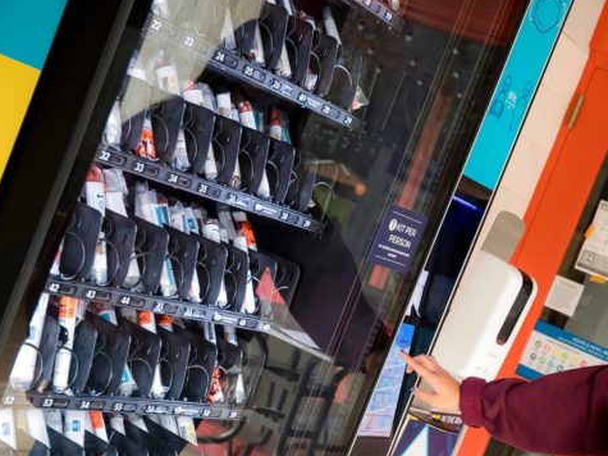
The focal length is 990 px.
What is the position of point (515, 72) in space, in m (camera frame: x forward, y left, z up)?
(2.94, -0.63, 0.46)

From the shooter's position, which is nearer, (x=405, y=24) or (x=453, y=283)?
(x=405, y=24)

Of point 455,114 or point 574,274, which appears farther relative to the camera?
point 574,274

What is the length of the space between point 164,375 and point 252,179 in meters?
0.47

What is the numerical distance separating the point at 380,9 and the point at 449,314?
1231 millimetres

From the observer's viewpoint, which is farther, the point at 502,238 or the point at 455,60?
the point at 502,238

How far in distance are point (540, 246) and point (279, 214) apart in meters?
2.62

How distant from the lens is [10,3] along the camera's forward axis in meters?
1.68

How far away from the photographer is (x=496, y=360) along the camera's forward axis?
318 cm

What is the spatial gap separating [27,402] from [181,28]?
28.1 inches

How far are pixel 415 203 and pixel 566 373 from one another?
1.78 ft

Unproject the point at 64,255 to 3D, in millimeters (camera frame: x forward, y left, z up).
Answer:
(1794, 413, -50)

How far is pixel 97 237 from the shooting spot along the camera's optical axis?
1.86 meters

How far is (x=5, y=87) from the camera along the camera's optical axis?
5.37 ft

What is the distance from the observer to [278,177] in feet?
7.53

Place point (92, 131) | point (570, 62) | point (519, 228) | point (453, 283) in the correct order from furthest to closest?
1. point (570, 62)
2. point (519, 228)
3. point (453, 283)
4. point (92, 131)

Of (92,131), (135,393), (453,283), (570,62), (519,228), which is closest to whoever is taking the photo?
(92,131)

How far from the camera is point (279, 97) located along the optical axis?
7.83ft

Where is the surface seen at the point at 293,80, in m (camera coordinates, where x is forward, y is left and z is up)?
(2.23, 0.02, 0.32)

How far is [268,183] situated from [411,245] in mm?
375

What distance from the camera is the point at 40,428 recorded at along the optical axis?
199 centimetres

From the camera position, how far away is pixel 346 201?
239 cm

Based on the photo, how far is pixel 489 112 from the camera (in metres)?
2.92
